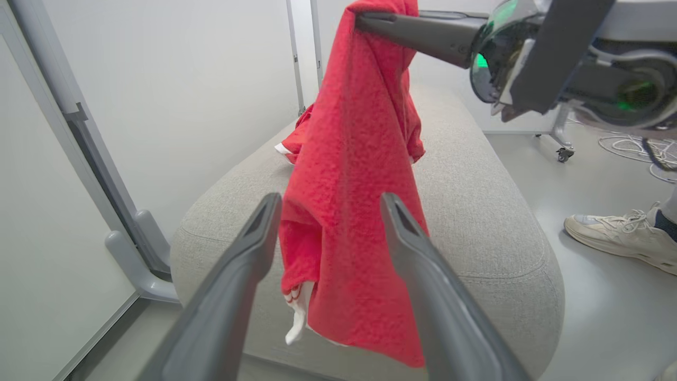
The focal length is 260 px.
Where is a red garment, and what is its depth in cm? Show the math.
Location: (360, 134)
Endpoints: (290, 180), (414, 183)
Span in pixels = √((414 − 290)² + (183 − 180)²) = 124 px
True span ≈ 8.2 cm
Distance from the camera = focal length × true span ÷ span in pixels = 260 × 8.2 ÷ 124 = 17.2 cm
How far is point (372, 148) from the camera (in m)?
0.170
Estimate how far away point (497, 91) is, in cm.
13.8
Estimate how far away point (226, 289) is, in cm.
6.6
